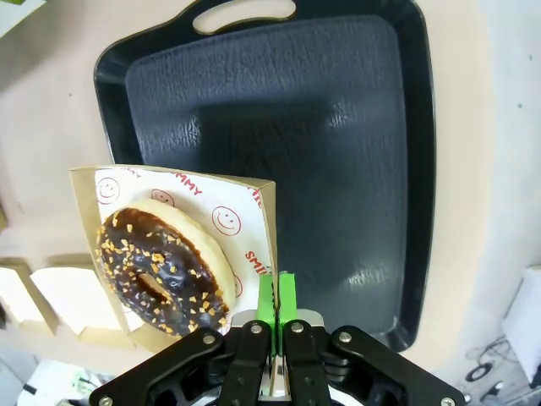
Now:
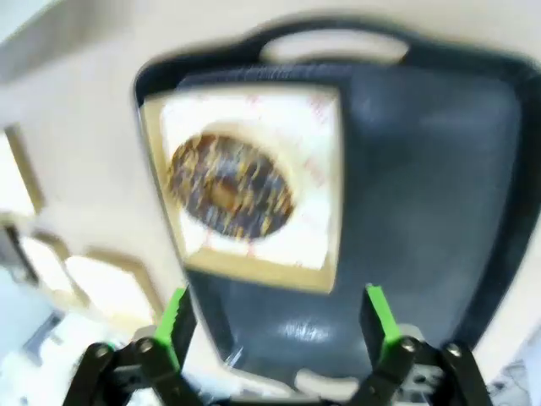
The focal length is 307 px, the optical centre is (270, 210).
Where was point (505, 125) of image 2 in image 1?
[385, 46]
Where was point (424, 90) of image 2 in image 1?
[314, 33]
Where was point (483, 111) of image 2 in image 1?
[364, 39]
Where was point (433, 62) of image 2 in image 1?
[316, 11]
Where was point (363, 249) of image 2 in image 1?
[297, 177]
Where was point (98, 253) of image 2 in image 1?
[61, 260]
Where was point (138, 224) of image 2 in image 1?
hidden
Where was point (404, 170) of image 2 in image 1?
[313, 97]
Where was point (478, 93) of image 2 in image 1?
[356, 27]
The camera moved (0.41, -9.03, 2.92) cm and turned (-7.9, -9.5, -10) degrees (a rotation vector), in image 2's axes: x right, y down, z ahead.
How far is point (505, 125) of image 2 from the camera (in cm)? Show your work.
Match in image 1: (385, 46)
Lens distortion: too large to triangulate
Estimated depth ≈ 15.2 cm
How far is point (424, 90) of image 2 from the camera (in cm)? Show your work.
Match in image 1: (314, 33)
Lens distortion: too large to triangulate
Estimated depth ≈ 16.2 cm
